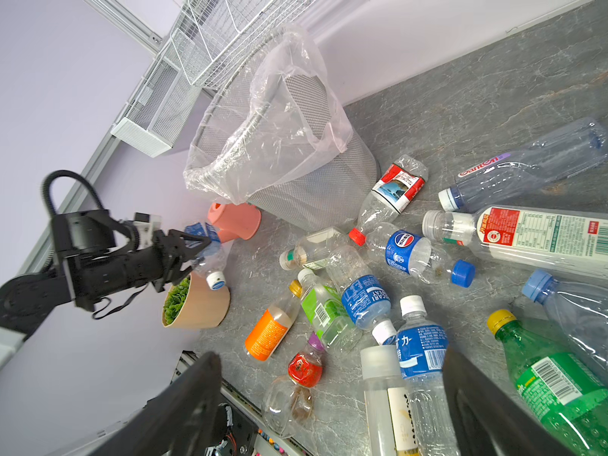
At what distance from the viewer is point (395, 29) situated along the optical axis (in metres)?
0.51

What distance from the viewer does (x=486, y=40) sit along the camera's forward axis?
44.7 centimetres

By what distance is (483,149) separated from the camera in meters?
0.38

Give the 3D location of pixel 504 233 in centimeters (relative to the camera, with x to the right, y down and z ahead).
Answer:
(22.6, 0.6, 26.5)

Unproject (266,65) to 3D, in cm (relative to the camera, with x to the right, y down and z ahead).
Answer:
(-4.1, -17.7, 29.8)

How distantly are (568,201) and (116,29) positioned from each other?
3.399ft

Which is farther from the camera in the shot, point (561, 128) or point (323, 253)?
point (323, 253)

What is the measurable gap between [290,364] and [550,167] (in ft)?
1.47

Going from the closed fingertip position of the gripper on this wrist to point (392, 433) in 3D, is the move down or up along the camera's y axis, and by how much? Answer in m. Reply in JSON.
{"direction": "down", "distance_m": 0.170}

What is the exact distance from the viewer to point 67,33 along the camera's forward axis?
0.66m

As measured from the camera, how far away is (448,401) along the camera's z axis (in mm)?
86

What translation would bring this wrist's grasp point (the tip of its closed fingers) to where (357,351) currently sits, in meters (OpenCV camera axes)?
(0.080, 0.140, 0.321)

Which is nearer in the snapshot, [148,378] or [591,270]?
[591,270]

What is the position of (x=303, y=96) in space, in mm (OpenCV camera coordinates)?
(0, -156, 322)

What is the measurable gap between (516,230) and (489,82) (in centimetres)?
30.2

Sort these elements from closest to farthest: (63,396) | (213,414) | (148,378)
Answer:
1. (213,414)
2. (63,396)
3. (148,378)

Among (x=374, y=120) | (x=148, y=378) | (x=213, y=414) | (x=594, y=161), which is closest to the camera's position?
(x=213, y=414)

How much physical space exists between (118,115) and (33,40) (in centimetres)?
18.8

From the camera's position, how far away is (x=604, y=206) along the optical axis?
0.832 ft

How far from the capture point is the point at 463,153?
1.304 feet

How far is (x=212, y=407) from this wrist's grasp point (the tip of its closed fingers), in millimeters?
47

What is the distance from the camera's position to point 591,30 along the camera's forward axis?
12.64 inches

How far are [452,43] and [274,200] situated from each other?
472 millimetres

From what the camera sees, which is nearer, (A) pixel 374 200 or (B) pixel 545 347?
(B) pixel 545 347

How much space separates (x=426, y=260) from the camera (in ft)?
1.08

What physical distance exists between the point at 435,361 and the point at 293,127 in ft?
1.02

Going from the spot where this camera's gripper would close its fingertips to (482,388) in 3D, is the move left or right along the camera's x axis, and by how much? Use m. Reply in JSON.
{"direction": "right", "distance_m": 0.041}
